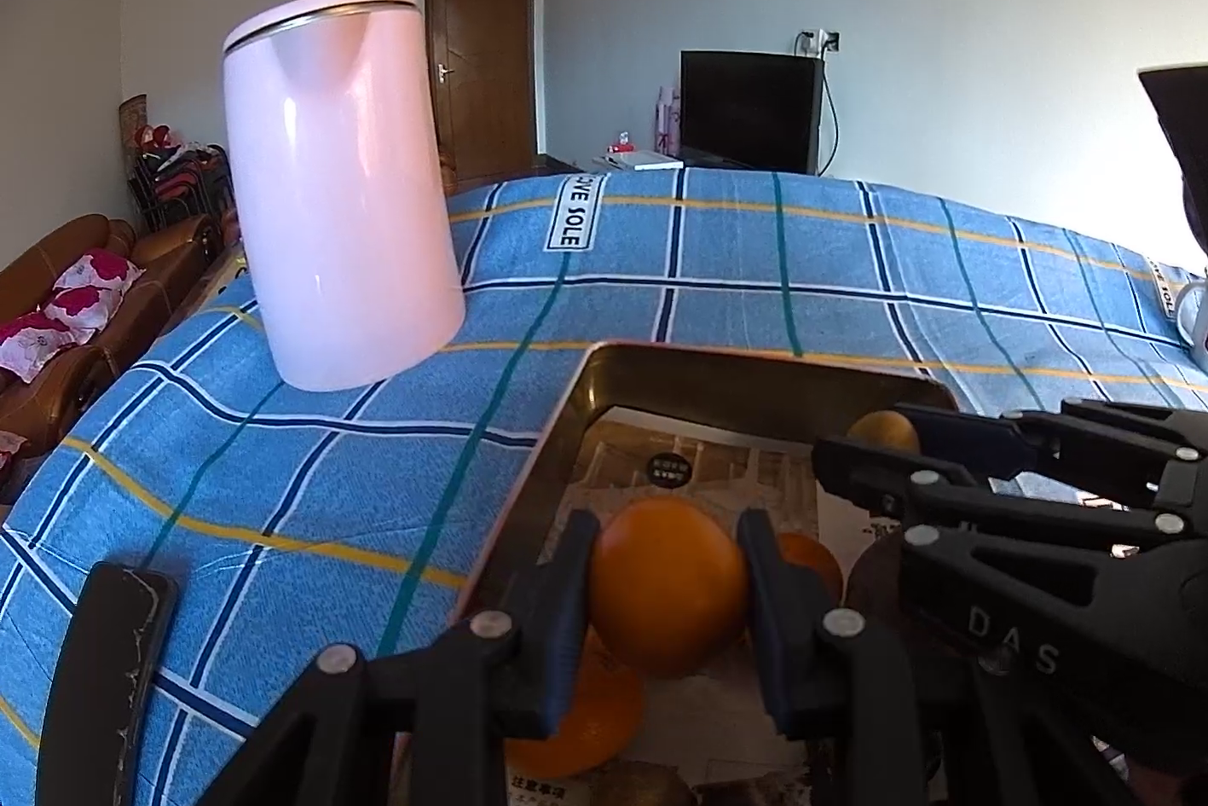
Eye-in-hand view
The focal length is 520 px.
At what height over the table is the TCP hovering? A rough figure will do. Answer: 0.05 meters
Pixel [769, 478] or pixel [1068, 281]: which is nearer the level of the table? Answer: pixel [769, 478]
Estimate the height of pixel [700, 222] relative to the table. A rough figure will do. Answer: 0.03 meters
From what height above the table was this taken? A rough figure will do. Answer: 0.15 meters
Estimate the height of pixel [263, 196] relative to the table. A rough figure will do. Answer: 0.11 meters
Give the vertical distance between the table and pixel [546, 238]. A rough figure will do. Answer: 0.02 meters
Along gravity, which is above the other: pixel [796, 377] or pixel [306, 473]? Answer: pixel [796, 377]
